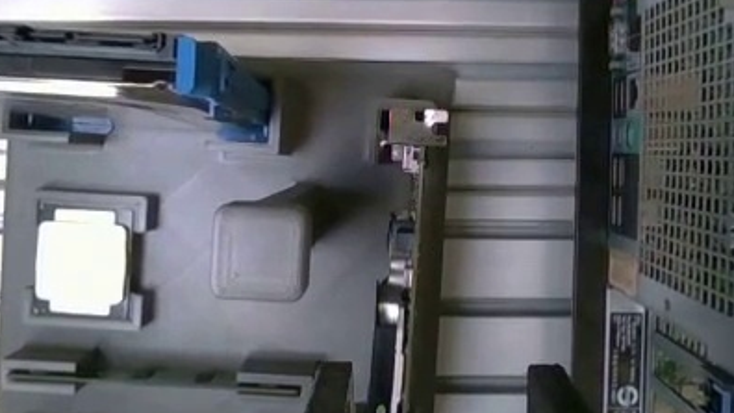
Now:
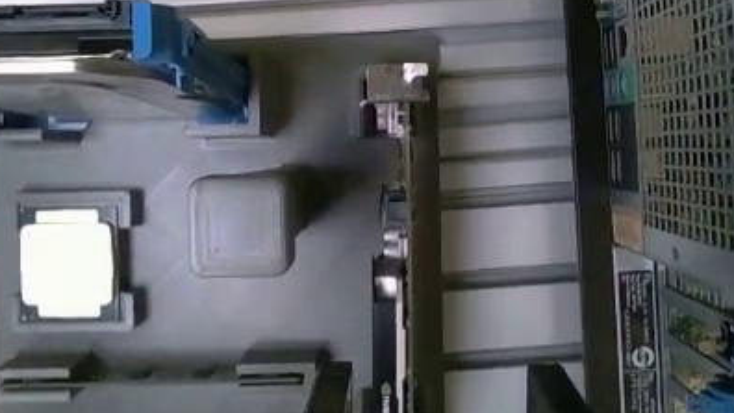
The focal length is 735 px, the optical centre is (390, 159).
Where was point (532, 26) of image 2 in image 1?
[547, 68]
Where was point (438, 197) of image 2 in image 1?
[442, 225]
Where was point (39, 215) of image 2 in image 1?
[59, 213]
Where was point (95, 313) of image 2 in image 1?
[104, 312]
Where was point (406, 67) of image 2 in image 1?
[427, 114]
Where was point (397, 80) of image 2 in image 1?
[417, 124]
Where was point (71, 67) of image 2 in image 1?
[114, 92]
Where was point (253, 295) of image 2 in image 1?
[257, 305]
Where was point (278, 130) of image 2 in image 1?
[295, 149]
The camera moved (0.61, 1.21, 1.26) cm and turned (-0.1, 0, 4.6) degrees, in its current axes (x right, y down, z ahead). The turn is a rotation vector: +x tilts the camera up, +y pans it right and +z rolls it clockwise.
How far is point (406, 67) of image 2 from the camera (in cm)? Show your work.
Match in image 1: (427, 114)
Lens distortion: small
Without the rotation = (427, 114) rotated by (0.1, 0, -4.6) degrees = (423, 110)
Disparity in y = 110 − 67 = 43 px
Pixels from centre = 110 − 159 = -49 px
Depth = (focal length × move down − pixels from centre × move ahead) ÷ disparity = (735 × 1.21 − (-49) × 1.26) ÷ 43 = (889.35 − (-61.74)) ÷ 43 = 951.09 ÷ 43 = 22.1 cm
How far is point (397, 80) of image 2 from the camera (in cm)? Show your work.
Match in image 1: (417, 124)
Lens distortion: small
Without the rotation = (417, 124) rotated by (0.1, 0, -4.6) degrees = (414, 121)
Disparity in y = 121 − 80 = 41 px
Pixels from centre = 121 − 159 = -38 px
Depth = (focal length × move down − pixels from centre × move ahead) ÷ disparity = (735 × 1.21 − (-38) × 1.26) ÷ 41 = (889.35 − (-47.88)) ÷ 41 = 937.23 ÷ 41 = 22.9 cm
